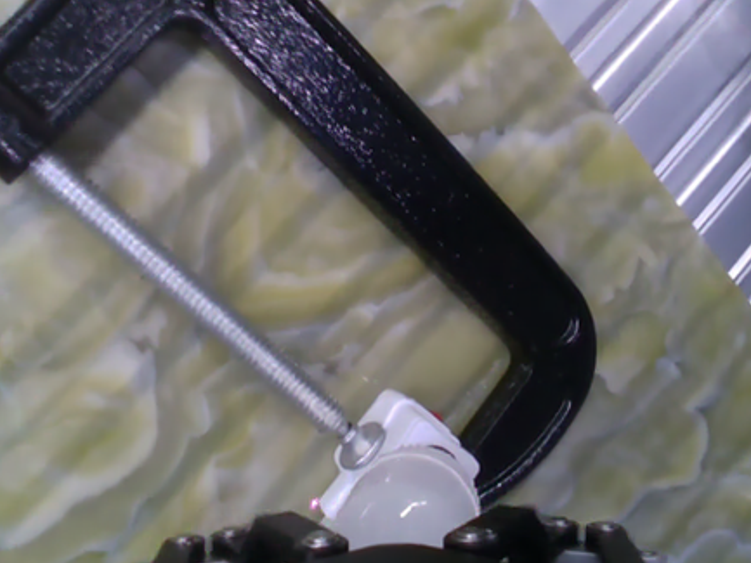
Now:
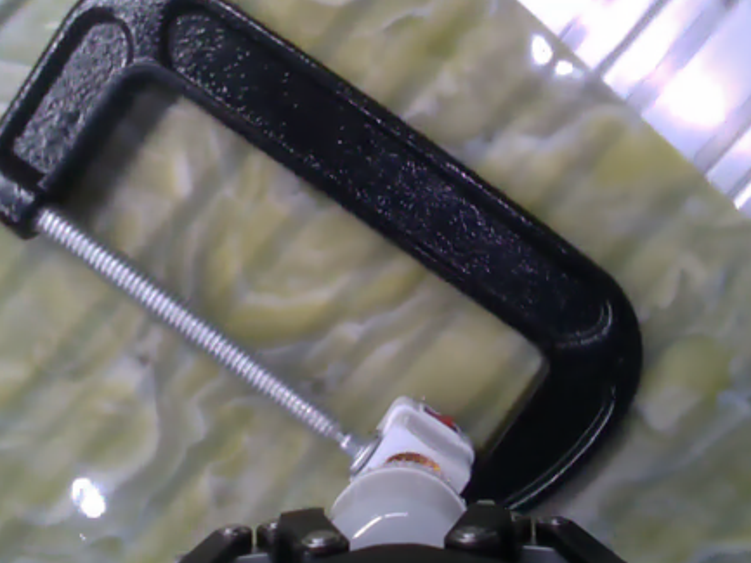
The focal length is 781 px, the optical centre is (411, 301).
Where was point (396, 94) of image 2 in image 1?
[424, 79]
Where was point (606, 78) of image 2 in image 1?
[596, 88]
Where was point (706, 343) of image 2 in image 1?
[652, 320]
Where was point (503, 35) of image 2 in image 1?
[521, 37]
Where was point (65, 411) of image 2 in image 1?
[40, 409]
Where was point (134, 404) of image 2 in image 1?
[129, 396]
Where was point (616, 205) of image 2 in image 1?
[596, 199]
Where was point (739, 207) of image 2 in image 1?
[679, 207]
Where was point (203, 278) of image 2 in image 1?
[216, 256]
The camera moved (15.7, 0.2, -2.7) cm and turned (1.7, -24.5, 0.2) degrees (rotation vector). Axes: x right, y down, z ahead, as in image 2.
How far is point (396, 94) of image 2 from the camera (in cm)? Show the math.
Same point in image 1: (424, 79)
Lens distortion: small
With the camera's turn undone = (424, 79) rotated by (-1.7, 24.5, -0.2) degrees = (780, 81)
Parallax in x = 780 - 396 = 384 px
Pixels from centre = 780 - 411 = 369 px
Depth = (focal length * move right - pixels from centre * move ahead) / parallax = (781 * 15.7 - 369 * (-2.7)) / 384 = (12261.7 - (-996.3)) / 384 = 13258 / 384 = 34.5 cm
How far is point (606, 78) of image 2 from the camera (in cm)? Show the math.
Same point in image 1: (596, 88)
Lens distortion: small
With the camera's turn undone = (596, 88) rotated by (-1.7, 24.5, -0.2) degrees = (1012, 66)
Parallax in x = 1012 - 606 = 406 px
Pixels from centre = 1012 - 411 = 601 px
Depth = (focal length * move right - pixels from centre * move ahead) / parallax = (781 * 15.7 - 601 * (-2.7)) / 406 = (12261.7 - (-1622.7)) / 406 = 13884.4 / 406 = 34.2 cm
